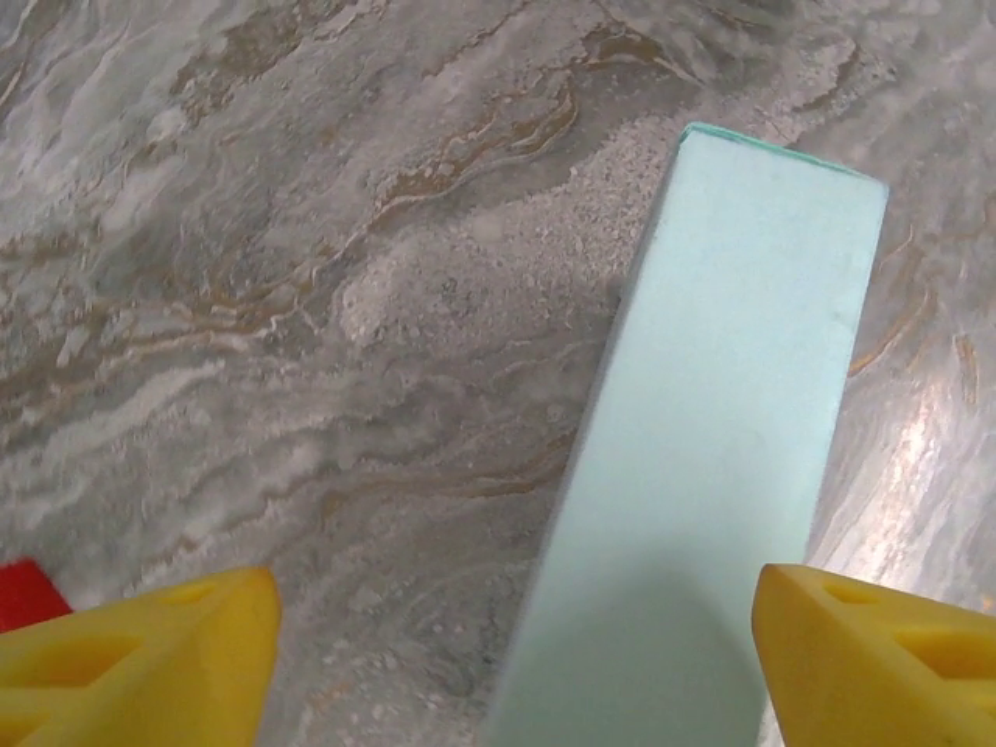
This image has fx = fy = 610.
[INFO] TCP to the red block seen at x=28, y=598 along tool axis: 76 millimeters
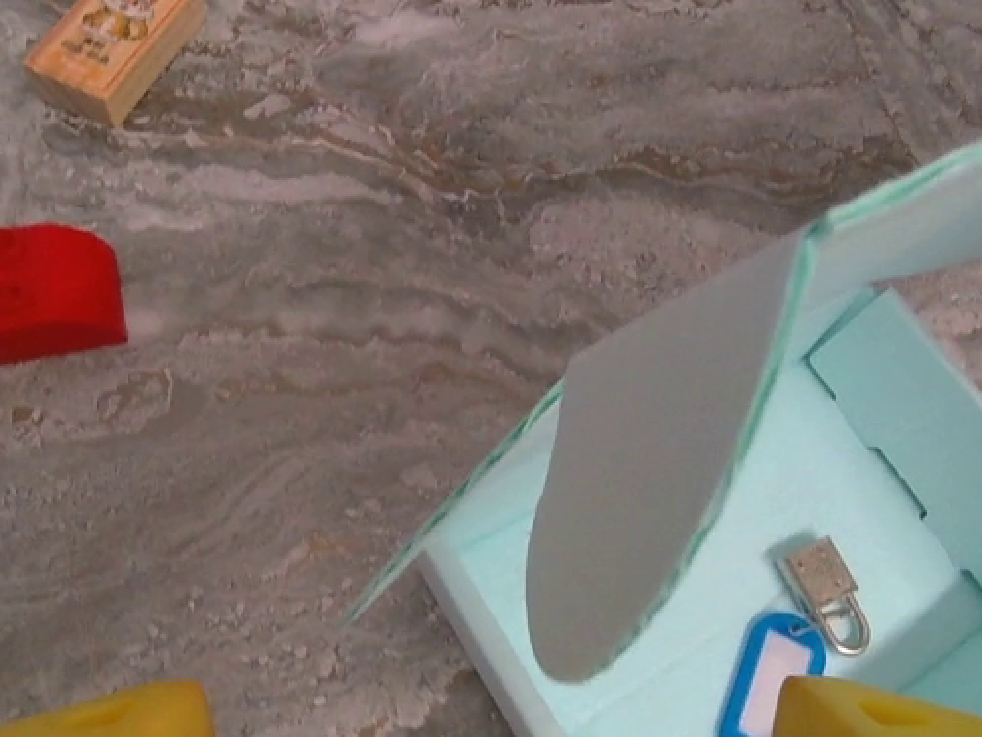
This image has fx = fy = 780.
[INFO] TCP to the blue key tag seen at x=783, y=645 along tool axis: 104 millimeters
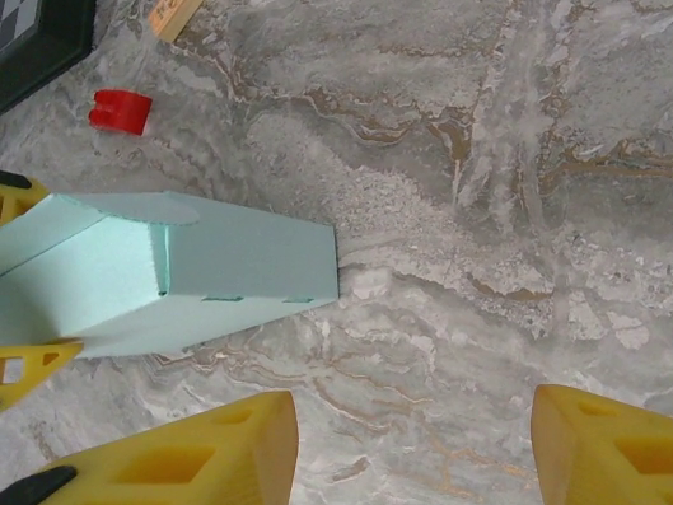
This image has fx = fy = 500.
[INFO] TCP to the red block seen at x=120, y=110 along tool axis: 330 millimeters
